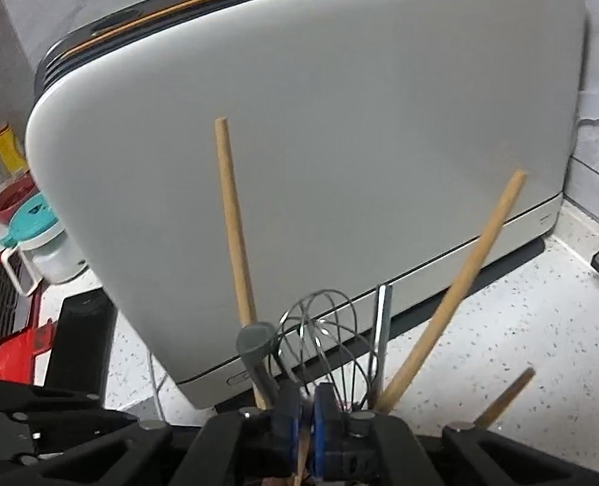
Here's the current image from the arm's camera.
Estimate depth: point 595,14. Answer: Looks like 26.5 centimetres.
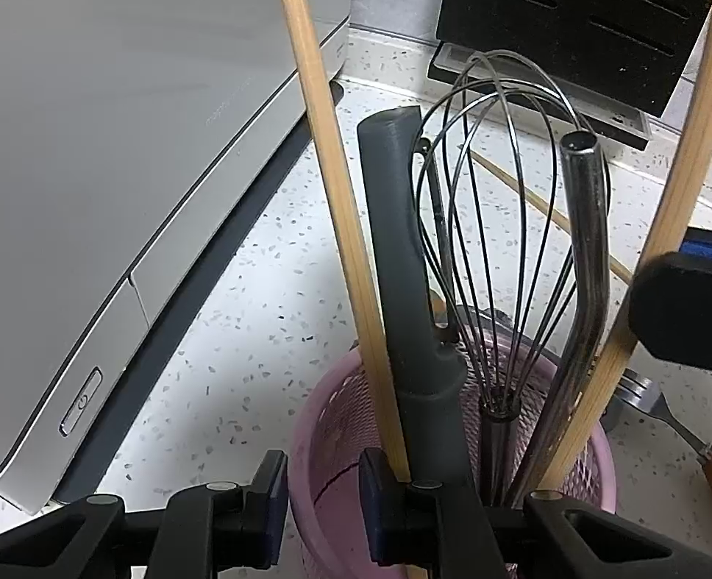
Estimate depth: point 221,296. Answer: Looks like 27.3 centimetres.
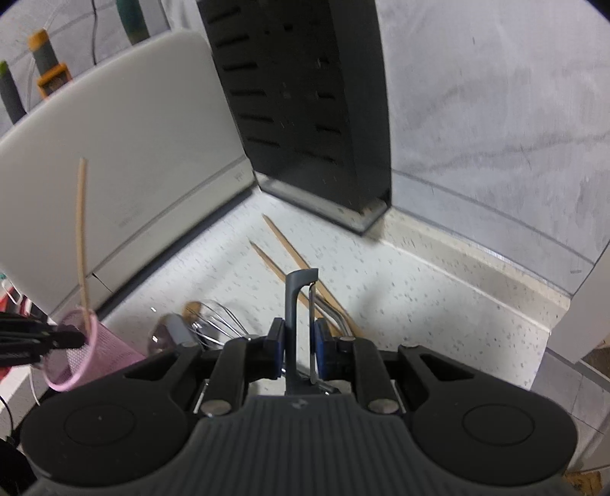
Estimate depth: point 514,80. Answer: Looks like 11.8 centimetres.
